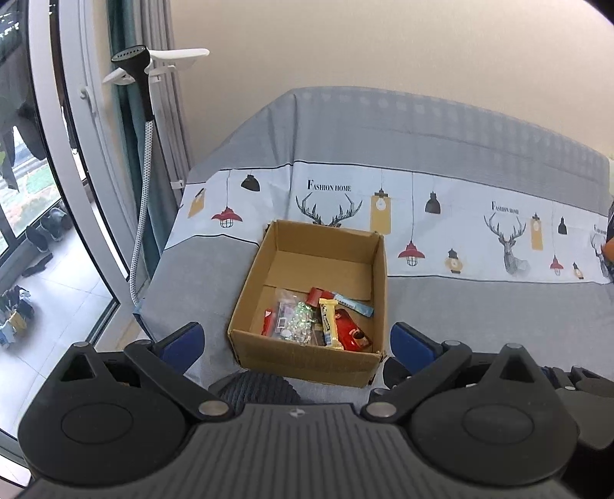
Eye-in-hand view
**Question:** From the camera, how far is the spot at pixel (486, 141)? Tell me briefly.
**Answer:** The spot at pixel (486, 141) sits about 752 millimetres away.

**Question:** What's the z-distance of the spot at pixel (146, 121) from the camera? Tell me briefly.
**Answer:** Approximately 733 millimetres.

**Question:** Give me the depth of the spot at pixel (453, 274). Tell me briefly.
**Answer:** Somewhere near 751 millimetres.

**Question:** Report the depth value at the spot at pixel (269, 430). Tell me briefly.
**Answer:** Approximately 53 millimetres.

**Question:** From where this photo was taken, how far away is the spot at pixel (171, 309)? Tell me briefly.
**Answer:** About 480 millimetres from the camera.

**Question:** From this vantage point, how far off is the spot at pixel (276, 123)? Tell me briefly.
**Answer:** 844 millimetres or so.

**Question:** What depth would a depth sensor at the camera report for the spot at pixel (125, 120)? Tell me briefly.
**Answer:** The camera is 793 millimetres from the spot at pixel (125, 120).

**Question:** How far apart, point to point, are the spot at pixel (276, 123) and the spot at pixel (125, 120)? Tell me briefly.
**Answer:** Around 552 millimetres, point to point.

